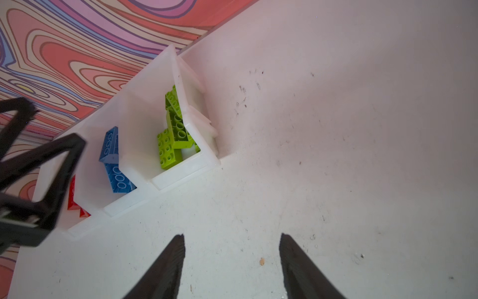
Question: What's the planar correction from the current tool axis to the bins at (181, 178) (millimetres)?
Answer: 66 to the left / 54 down

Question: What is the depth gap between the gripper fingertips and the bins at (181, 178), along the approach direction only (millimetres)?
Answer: 133

